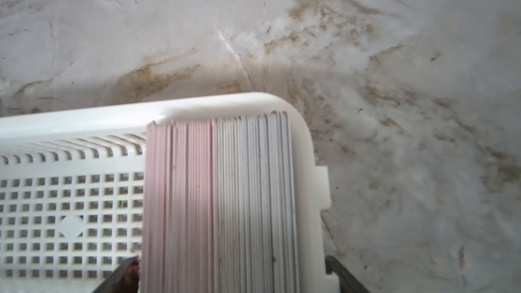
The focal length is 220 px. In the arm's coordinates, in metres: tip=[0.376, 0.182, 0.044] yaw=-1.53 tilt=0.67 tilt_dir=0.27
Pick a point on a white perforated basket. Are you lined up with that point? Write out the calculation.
White perforated basket: at (30, 189)
Spot straight below the gripper: (231, 270)
Error right in the picture ≈ -0.136 m
Error up in the picture ≈ 0.031 m
Picture right, in the arm's axes = (cos(yaw), sin(yaw)) = (cos(-1.53), sin(-1.53)) = (0.041, -0.999)
Picture up, in the arm's axes = (-sin(yaw), cos(yaw)) = (0.999, 0.041)
Move = error right × picture right + error up × picture up = -0.136 × (0.041, -0.999) + 0.031 × (0.999, 0.041) = (0.025, 0.137) m
Target = tip + move = (0.376, 0.182) + (0.025, 0.137) = (0.401, 0.319) m
Distance to move = √(0.025² + 0.137²) = 0.139 m
Lined up (within 0.02 m)? 0.139 ≥ 0.02, so no
